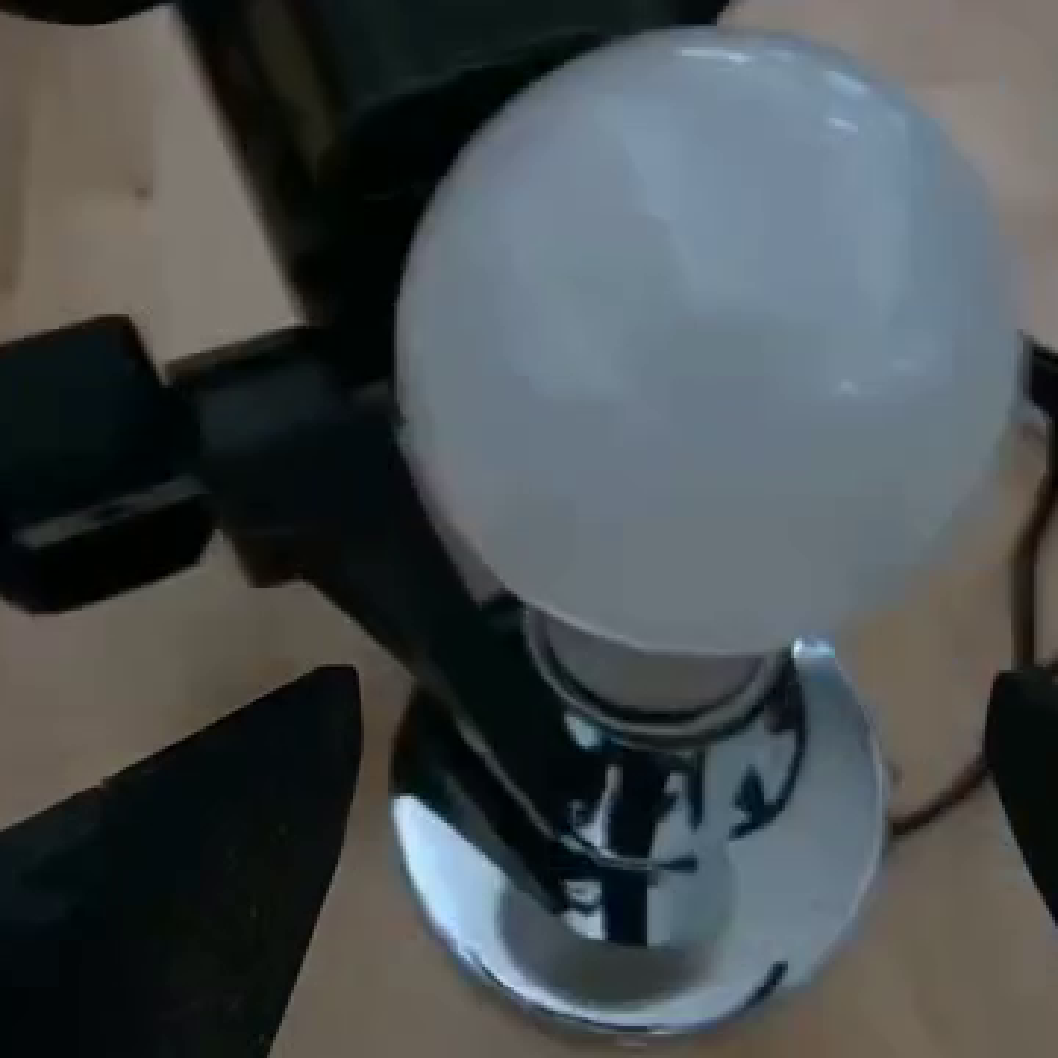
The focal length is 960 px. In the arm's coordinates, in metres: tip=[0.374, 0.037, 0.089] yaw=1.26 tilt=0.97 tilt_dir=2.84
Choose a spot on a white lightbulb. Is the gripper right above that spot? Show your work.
White lightbulb: at (709, 339)
Spot straight below the gripper: (644, 891)
Gap right in the image ≈ 0.001 m
Gap up in the image ≈ 0.011 m
Image right, in the arm's axes = (cos(yaw), sin(yaw)) = (cos(1.26), sin(1.26)) = (0.306, 0.952)
Image up, in the arm's axes = (-sin(yaw), cos(yaw)) = (-0.952, 0.306)
Move = gap right × image right + gap up × image up = 0.001 × (0.306, 0.952) + 0.011 × (-0.952, 0.306) = (-0.010, 0.004) m
Target = tip + move = (0.374, 0.037) + (-0.010, 0.004) = (0.364, 0.041) m
Length of the move = √((-0.010)² + 0.004²) = 0.011 m
Lined up (within 0.02 m)? 0.011 < 0.02, so yes
